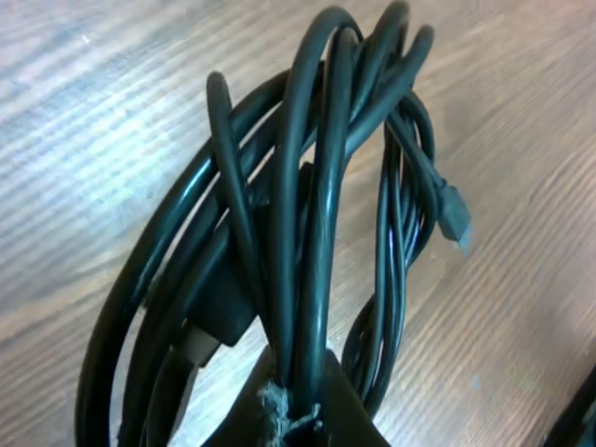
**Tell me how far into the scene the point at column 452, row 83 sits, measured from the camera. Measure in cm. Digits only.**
35.7

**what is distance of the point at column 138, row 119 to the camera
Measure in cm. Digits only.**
24.5

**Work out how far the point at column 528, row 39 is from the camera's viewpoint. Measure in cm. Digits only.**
40.7

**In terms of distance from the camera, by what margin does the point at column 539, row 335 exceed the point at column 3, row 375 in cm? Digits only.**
17.7

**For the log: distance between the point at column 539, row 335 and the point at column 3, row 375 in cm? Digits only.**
42.8

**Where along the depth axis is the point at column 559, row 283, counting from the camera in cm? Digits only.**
40.4

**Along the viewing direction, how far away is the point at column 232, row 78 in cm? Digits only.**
27.1

